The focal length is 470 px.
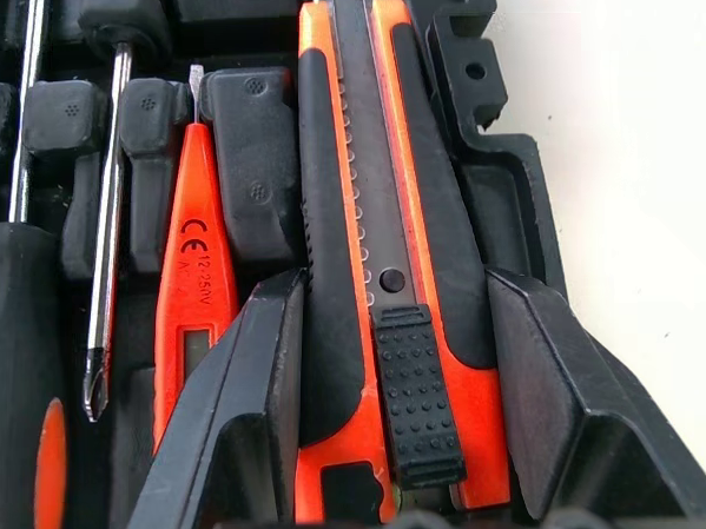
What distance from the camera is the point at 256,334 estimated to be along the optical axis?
0.080 metres

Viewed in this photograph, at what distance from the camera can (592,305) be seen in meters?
0.120

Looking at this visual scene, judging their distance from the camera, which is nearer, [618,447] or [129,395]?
[618,447]

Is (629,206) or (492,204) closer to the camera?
(492,204)

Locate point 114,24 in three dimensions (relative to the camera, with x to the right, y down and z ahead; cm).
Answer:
(-6.0, -6.1, 11.5)

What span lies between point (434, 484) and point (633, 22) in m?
0.157

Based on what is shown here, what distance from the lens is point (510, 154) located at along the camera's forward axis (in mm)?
102

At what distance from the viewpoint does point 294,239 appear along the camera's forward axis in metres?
0.103

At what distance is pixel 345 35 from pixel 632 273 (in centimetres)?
9.8

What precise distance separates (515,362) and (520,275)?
0.069 ft

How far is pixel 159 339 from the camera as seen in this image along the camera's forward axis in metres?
0.091

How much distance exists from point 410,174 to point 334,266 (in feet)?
0.093

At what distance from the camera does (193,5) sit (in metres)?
0.121

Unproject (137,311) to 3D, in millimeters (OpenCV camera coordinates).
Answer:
(-48, 10, 103)

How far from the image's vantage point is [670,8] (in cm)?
15.2

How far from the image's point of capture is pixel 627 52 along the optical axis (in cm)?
14.6

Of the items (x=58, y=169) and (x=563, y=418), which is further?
(x=58, y=169)

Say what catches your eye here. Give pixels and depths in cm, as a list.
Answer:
- utility knife (384, 211): 10.8 cm
